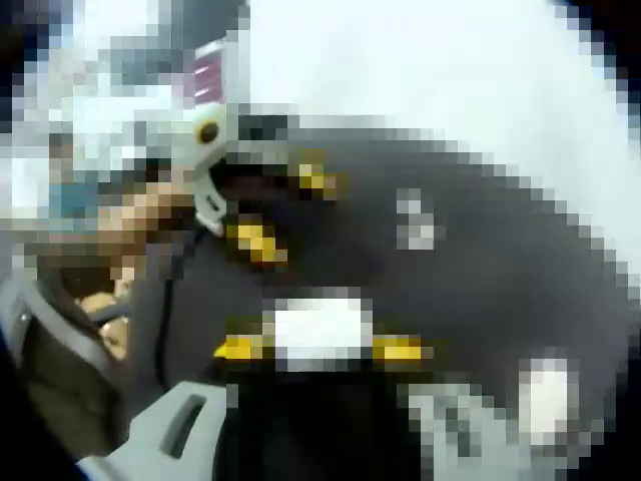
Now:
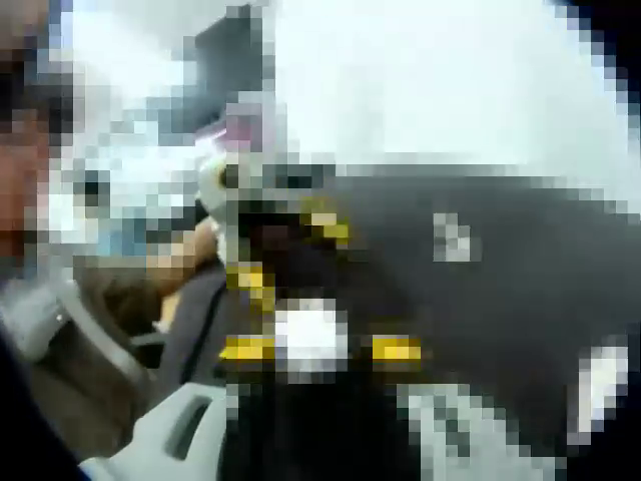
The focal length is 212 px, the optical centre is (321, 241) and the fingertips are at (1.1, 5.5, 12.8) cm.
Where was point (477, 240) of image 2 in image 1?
[441, 227]
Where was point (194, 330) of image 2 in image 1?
[159, 300]
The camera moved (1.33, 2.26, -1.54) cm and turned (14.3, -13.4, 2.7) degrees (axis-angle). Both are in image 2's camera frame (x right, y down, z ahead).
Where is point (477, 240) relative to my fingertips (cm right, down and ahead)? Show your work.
Match in image 1: (441, 227)
Lens distortion: too large to triangulate
Depth ≈ 17.7 cm
Right of the camera ≈ 16.3 cm
Down from the camera ≈ -0.2 cm
Offset = (right, down, depth) − fingertips = (16.3, -0.2, 17.7) − (1.1, 5.5, 12.8) = (15.2, -5.7, 4.9) cm
If I closed now, would that point be between the fingertips? no
